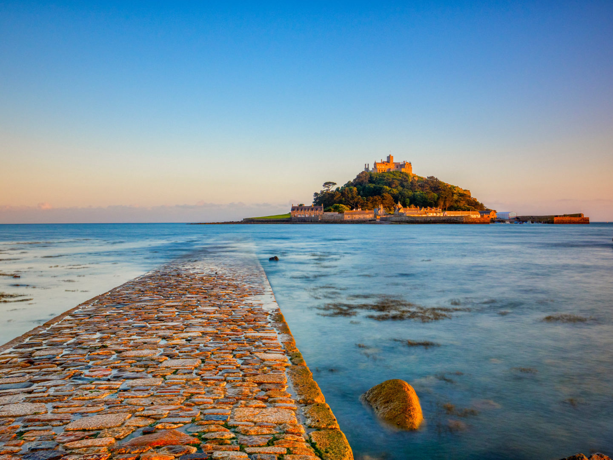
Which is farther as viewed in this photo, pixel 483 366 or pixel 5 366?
pixel 483 366

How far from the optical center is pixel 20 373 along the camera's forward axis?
4.82 meters

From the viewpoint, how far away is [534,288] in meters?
15.2

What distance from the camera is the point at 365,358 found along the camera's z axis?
7.00 meters

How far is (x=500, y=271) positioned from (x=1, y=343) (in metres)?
21.4

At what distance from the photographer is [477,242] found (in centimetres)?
4897

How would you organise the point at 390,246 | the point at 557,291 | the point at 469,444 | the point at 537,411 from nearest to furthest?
the point at 469,444 < the point at 537,411 < the point at 557,291 < the point at 390,246

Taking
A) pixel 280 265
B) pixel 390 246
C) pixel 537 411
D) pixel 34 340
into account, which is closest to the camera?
pixel 537 411

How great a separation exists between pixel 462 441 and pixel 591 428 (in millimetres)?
1864

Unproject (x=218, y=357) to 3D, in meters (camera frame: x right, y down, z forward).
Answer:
(-1.27, 1.85, 5.45)

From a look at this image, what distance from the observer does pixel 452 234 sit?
76.1 metres

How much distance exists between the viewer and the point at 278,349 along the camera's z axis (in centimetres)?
606

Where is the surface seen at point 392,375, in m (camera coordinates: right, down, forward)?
(1.43, 2.42, 6.25)

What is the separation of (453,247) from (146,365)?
1550 inches

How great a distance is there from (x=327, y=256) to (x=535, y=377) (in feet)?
75.0

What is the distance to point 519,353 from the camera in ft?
24.5

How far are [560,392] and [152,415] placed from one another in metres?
5.87

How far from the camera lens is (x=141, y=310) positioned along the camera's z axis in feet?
27.9

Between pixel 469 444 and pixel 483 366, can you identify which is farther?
pixel 483 366

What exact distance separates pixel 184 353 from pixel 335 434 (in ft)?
9.31

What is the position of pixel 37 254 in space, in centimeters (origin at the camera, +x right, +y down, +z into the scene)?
(-2093, 191, 2927)

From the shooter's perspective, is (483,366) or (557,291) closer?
(483,366)

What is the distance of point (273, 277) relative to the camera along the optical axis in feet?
56.9
